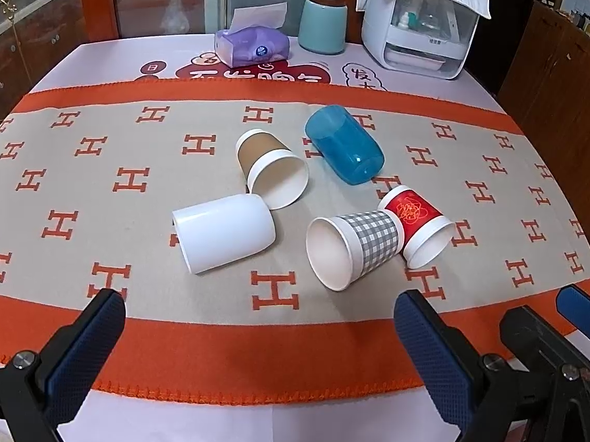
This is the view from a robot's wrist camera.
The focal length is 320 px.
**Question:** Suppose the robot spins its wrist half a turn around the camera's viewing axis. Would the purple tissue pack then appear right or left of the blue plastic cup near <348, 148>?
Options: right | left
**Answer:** right

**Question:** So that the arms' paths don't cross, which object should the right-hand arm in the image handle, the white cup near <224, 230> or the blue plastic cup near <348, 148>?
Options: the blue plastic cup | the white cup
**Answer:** the blue plastic cup

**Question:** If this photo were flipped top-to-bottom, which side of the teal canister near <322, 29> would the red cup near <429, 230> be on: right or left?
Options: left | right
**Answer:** right

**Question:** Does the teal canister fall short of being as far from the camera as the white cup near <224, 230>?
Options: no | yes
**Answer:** no

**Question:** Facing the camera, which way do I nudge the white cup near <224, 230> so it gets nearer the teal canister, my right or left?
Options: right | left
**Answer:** left

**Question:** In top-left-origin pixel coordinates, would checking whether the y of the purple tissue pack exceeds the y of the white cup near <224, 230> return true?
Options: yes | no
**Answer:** no

